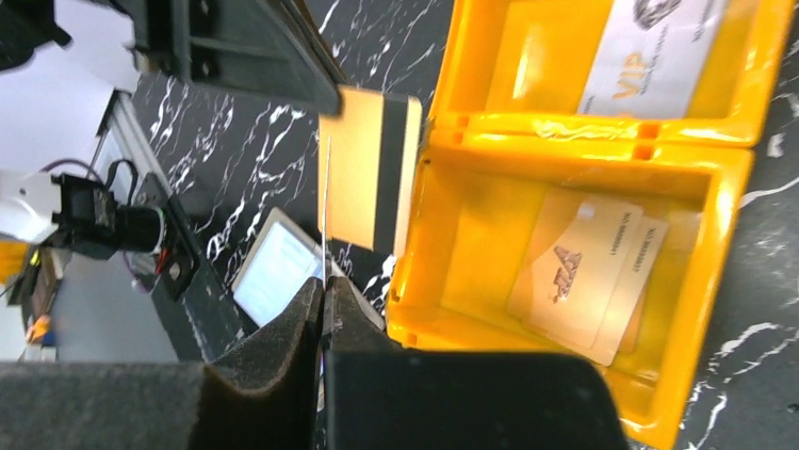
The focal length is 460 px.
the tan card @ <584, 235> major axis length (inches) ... 3
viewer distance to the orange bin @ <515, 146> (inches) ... 9
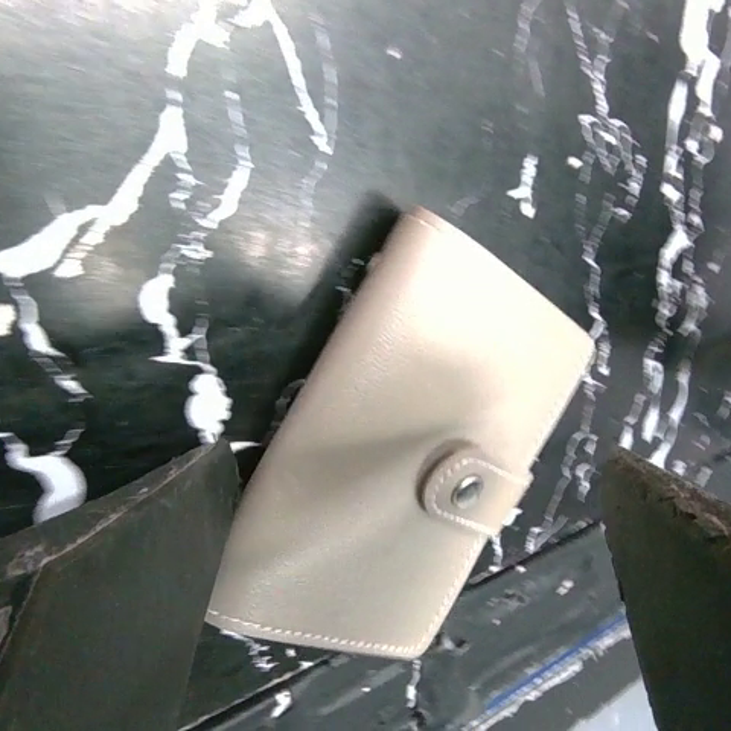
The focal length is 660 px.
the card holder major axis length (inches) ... 4
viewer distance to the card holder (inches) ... 6
